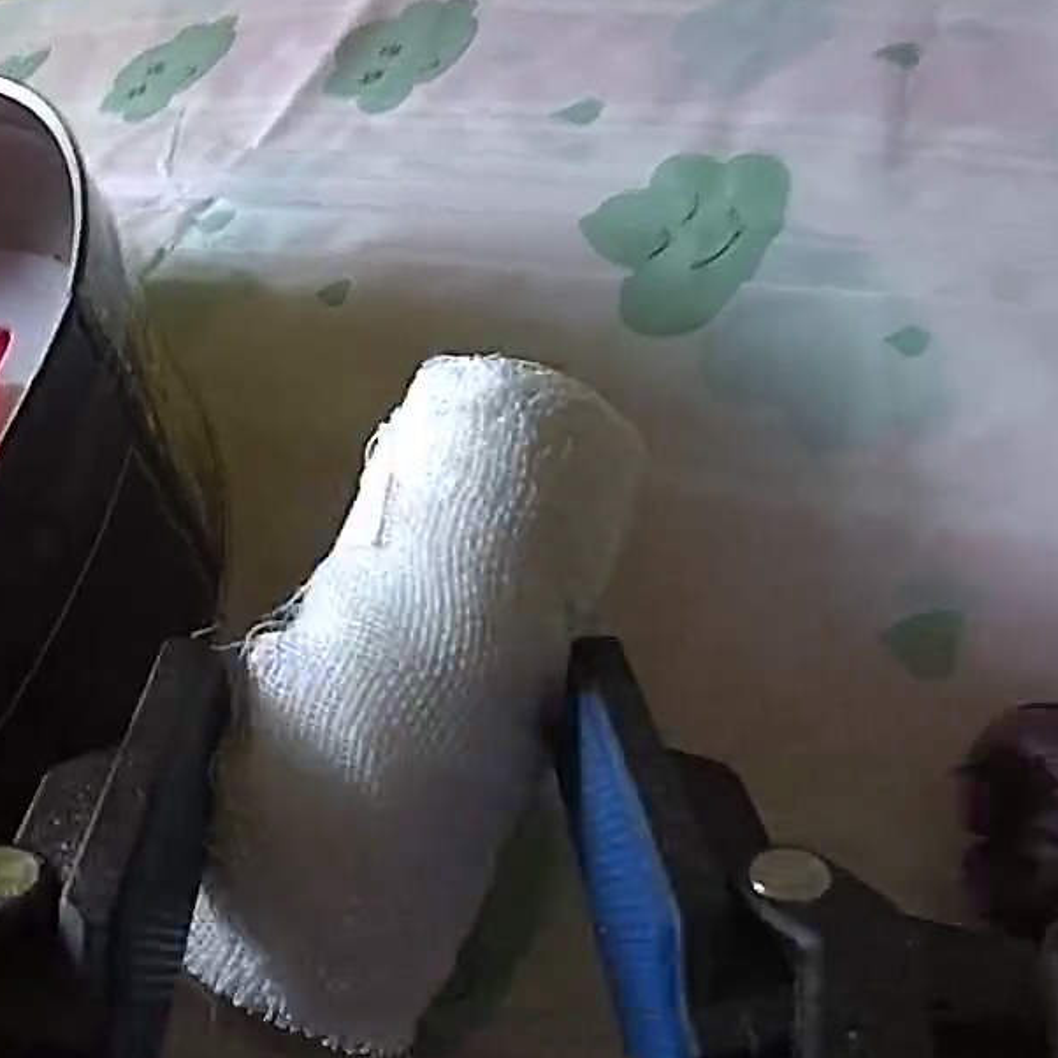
<question>How much jaw opening does the white towel at [385, 754] require?</question>
<answer>3.3 cm</answer>
<question>hey which is further back, the cloud-print sheet at [1050, 317] or the white towel at [385, 754]</question>
<answer>the cloud-print sheet</answer>
